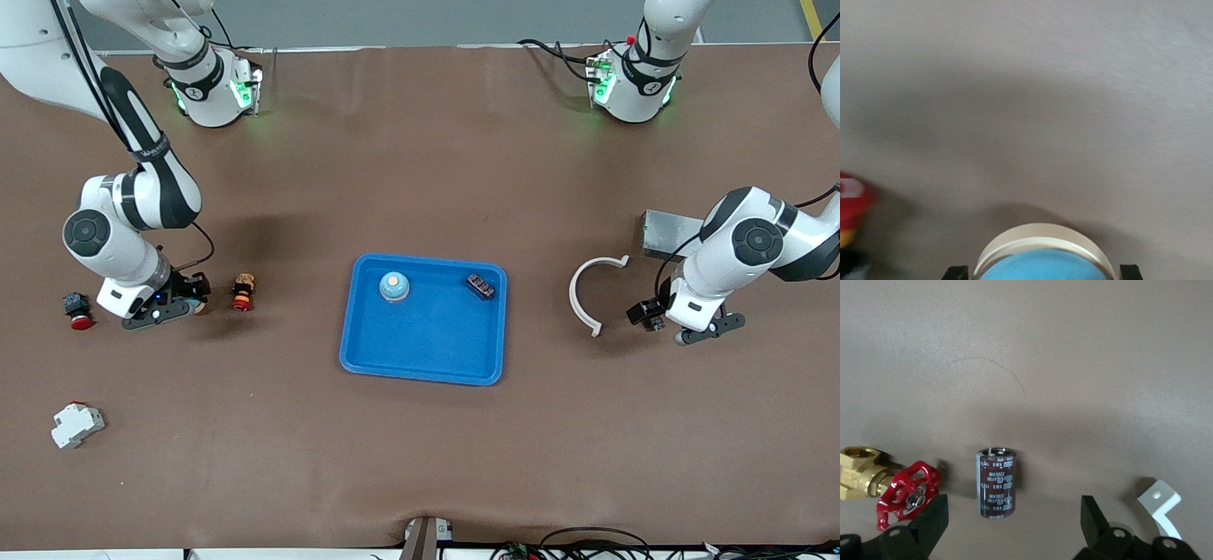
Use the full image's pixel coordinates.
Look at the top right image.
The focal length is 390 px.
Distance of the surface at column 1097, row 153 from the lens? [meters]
0.177 meters

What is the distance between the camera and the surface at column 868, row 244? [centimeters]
19.4 centimeters

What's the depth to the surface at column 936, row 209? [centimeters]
18.8 centimeters

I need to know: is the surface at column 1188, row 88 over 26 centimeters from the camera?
no

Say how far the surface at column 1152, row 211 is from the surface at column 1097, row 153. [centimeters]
3.9 centimeters

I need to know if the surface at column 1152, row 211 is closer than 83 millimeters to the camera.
no

